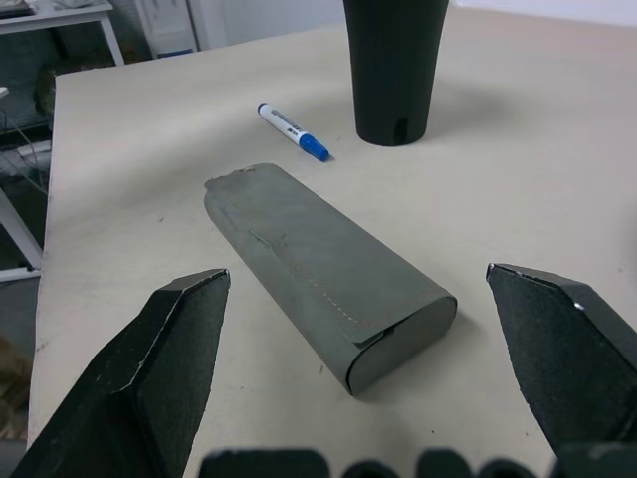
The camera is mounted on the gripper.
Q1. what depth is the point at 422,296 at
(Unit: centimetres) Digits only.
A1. 14.1

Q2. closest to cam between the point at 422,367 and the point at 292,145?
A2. point at 422,367

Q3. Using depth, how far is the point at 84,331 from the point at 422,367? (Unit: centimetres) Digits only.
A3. 14.9

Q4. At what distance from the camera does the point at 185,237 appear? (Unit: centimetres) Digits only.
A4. 22.8

